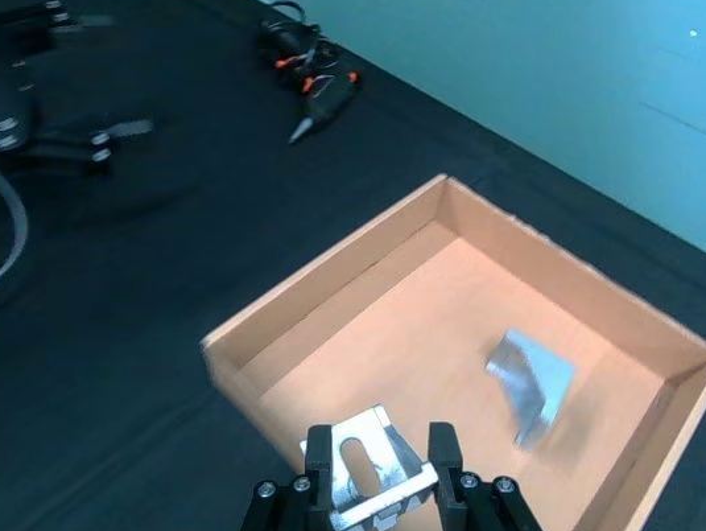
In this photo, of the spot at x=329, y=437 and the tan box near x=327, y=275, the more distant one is the tan box near x=327, y=275.
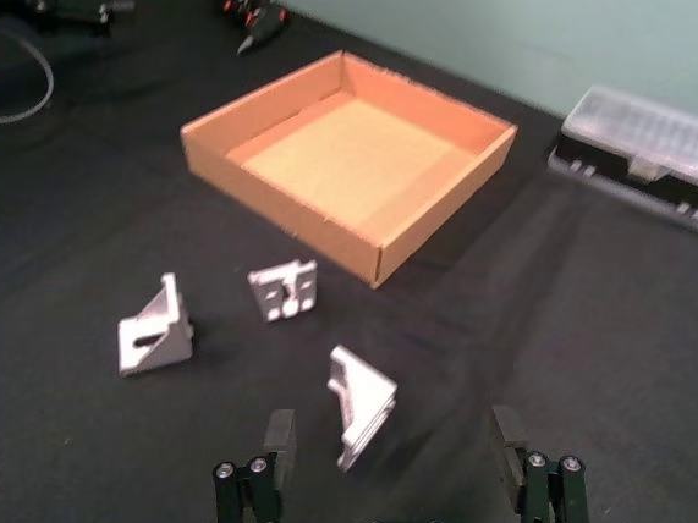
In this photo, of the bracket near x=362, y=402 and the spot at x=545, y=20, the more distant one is the spot at x=545, y=20.
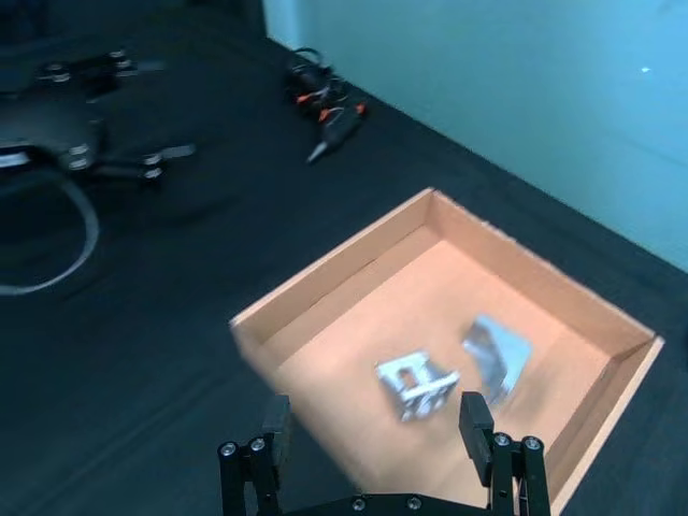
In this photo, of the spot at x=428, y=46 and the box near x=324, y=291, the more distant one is the spot at x=428, y=46.
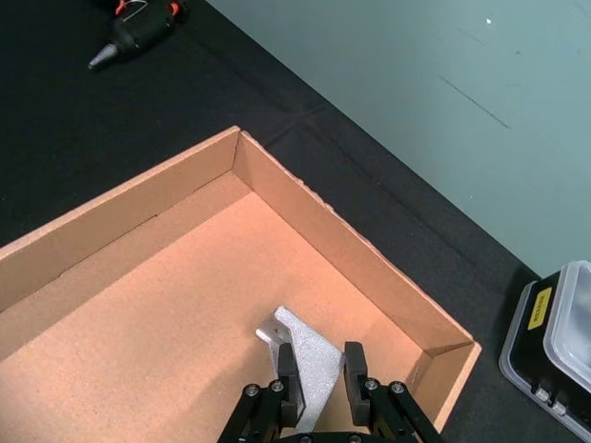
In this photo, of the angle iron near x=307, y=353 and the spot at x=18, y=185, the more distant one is the spot at x=18, y=185.
